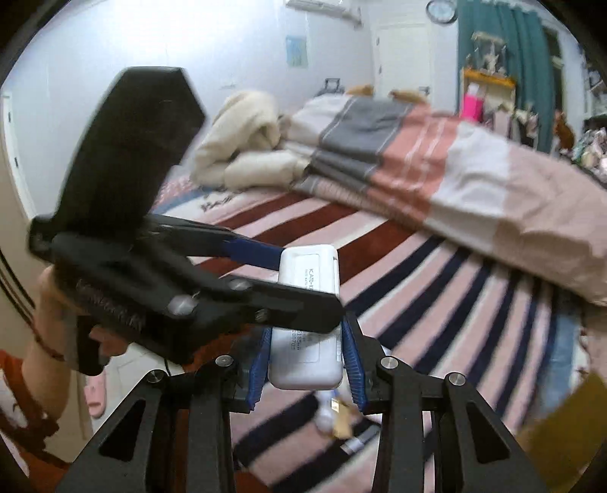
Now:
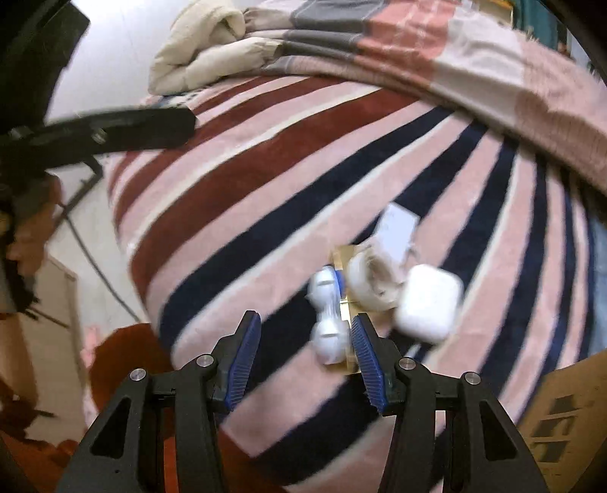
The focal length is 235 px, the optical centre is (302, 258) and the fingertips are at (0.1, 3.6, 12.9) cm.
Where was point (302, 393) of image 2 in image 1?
[306, 447]
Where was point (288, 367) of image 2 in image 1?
[297, 432]
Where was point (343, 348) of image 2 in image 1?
[334, 425]
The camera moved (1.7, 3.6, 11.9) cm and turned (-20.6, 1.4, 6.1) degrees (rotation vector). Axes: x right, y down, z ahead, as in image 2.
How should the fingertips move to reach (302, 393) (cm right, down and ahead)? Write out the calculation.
Match in image 1: (306, 447)
Lens distortion: too large to triangulate
Depth by eye ≈ 12.8 cm
Right of the camera ≈ 0.0 cm
Down from the camera ≈ 8.3 cm
Offset = (right, down, depth) - fingertips = (0.0, 8.3, 12.8) - (0.1, 3.6, 12.9) = (-0.1, 4.7, -0.1) cm
Between the fingers? no
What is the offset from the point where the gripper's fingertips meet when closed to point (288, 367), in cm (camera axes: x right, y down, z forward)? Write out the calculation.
Match in image 1: (297, 432)
Lens distortion: too large to triangulate
Depth by eye ≈ 13.8 cm
Right of the camera ≈ -0.9 cm
Down from the camera ≈ 6.9 cm
Offset = (right, down, depth) - fingertips = (-0.9, 6.9, 13.8) - (0.1, 3.6, 12.9) = (-1.0, 3.3, 0.9) cm
Between the fingers? no
